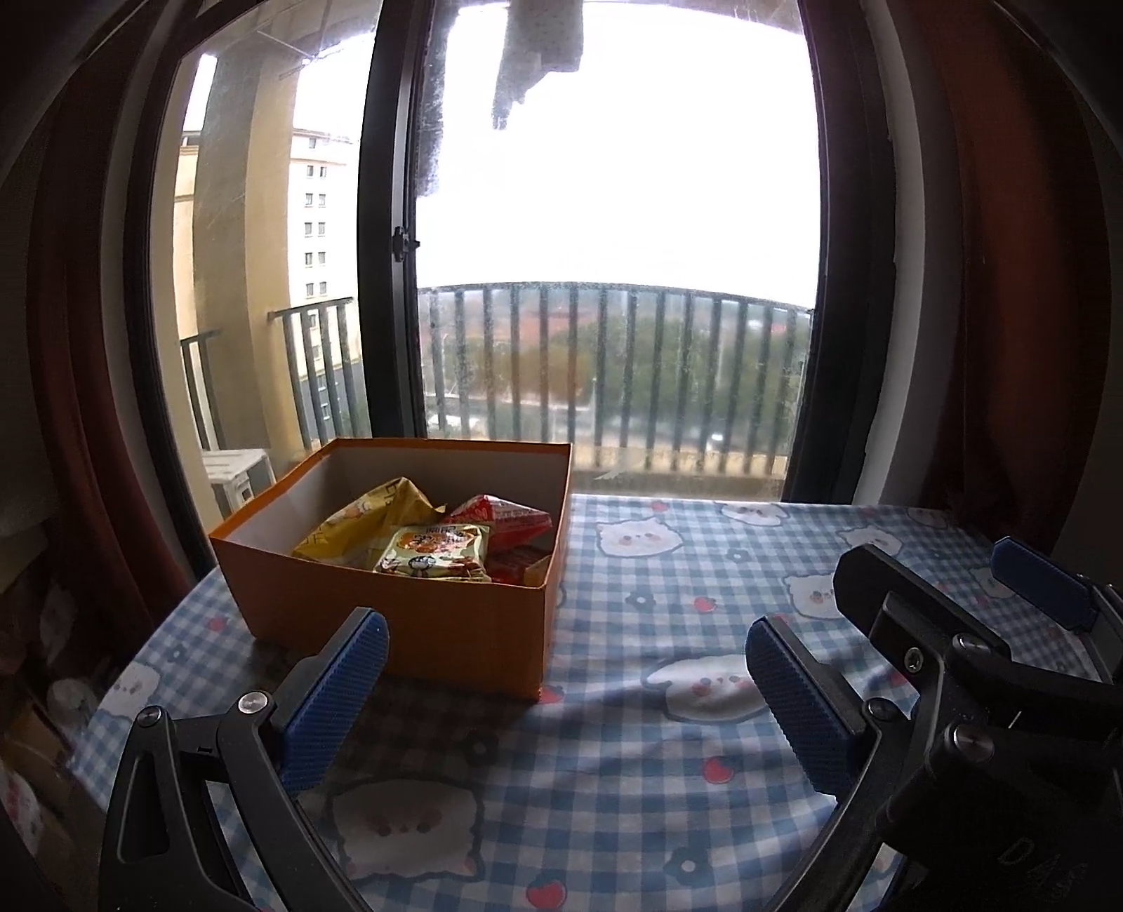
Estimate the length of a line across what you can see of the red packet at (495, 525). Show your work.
Actual size ≈ 7.6 cm
Opposite edges: (451, 512), (535, 538)
Size in the image = √((535 − 451)² + (538 − 512)²) = 88 px
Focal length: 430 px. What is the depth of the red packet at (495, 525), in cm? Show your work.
Distance from the camera = focal length × actual size / size in the image = 430 × 7.6 / 88 = 37.1 cm
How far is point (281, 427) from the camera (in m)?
2.12
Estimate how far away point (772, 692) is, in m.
0.09
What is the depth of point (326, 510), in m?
0.44
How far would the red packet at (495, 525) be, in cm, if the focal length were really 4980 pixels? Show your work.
Distance from the camera = focal length × actual size / size in the image = 4980 × 7.6 / 88 = 430.1 cm
